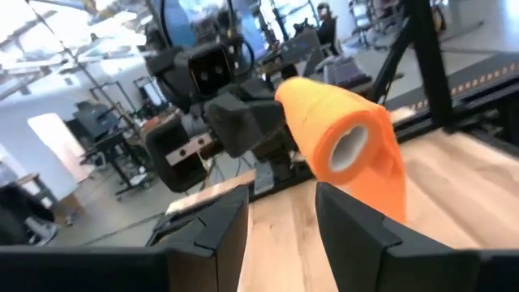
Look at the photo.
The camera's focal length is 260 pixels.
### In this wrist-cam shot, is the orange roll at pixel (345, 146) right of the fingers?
Yes

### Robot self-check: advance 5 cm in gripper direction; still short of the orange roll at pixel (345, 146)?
No

